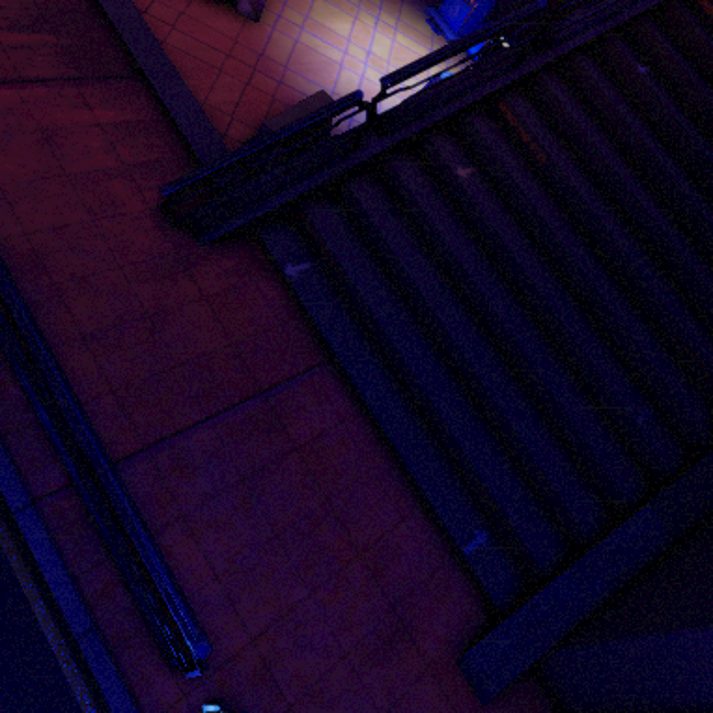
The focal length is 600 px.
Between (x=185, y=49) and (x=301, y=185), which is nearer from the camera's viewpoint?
(x=301, y=185)

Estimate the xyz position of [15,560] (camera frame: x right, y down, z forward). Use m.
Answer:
(-2.97, 1.77, 6.10)

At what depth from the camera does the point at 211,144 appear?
871cm

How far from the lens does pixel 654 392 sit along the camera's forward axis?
25.9 feet

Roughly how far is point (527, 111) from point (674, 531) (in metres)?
6.27

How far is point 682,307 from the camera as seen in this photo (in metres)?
8.04

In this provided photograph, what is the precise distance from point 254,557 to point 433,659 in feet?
7.62

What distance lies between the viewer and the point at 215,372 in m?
7.38

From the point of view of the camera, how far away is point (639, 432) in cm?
765

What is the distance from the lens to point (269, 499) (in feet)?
23.0

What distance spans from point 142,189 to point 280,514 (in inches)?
176

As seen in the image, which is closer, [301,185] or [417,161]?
[301,185]

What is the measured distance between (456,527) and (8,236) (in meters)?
6.15

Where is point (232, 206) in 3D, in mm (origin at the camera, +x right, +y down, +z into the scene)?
(-1601, -2040, 8121)

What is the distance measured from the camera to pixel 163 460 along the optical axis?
675 centimetres

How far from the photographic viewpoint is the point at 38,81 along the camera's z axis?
811cm

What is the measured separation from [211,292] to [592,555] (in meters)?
5.71

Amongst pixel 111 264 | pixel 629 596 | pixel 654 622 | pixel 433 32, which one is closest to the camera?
pixel 654 622

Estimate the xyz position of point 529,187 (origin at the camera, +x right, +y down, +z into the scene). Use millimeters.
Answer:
(2569, -2513, 8357)

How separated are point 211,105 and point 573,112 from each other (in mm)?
5529

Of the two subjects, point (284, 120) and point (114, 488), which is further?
point (284, 120)

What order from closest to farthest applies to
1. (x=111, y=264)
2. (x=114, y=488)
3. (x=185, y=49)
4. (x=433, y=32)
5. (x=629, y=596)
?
(x=114, y=488) → (x=629, y=596) → (x=111, y=264) → (x=185, y=49) → (x=433, y=32)

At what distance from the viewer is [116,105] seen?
8.44 meters
